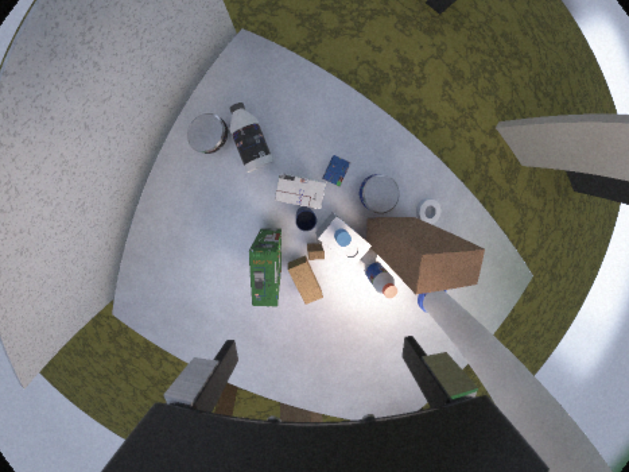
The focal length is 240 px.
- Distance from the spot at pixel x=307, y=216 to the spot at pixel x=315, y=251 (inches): 3
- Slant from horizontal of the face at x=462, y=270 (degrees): 0
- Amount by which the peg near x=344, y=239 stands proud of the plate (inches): 1
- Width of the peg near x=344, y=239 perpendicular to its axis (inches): 1
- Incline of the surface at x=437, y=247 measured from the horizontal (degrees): 88
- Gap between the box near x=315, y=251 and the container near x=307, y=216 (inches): 2
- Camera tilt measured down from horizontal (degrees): 74
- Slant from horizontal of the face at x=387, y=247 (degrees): 90
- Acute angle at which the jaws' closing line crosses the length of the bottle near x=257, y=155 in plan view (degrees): 70
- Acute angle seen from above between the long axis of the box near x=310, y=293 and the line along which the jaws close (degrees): 69
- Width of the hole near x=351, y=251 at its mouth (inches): 1
